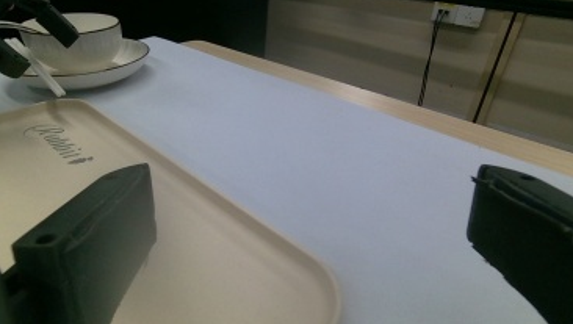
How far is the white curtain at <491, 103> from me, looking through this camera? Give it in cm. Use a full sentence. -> No white curtain in view, so I can't say.
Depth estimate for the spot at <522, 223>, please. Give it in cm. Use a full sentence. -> The z-distance from the camera to the spot at <522, 223> is 7.0 cm.
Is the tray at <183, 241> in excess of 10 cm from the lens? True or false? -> true
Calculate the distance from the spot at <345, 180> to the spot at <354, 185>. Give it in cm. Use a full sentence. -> Going straight from the spot at <345, 180> to the spot at <354, 185> covers 0.9 cm.
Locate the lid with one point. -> I can't see the lid here.
